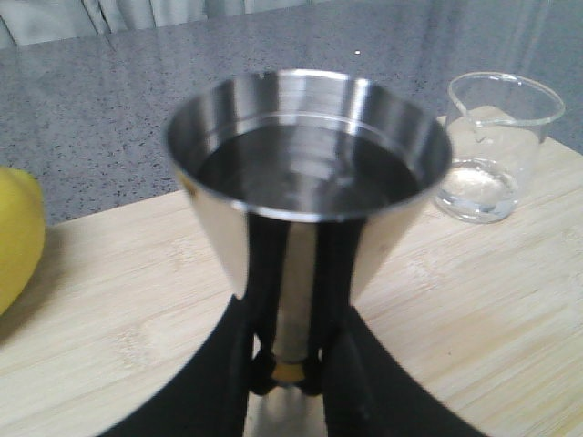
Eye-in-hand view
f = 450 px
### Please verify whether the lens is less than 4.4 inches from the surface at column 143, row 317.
nope

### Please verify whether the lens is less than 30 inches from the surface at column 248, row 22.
yep

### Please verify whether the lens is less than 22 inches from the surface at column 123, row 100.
yep

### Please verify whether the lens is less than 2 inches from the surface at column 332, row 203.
nope

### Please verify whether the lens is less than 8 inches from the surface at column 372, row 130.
yep

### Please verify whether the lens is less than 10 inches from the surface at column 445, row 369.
yep

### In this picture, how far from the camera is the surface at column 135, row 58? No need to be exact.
approximately 17 inches

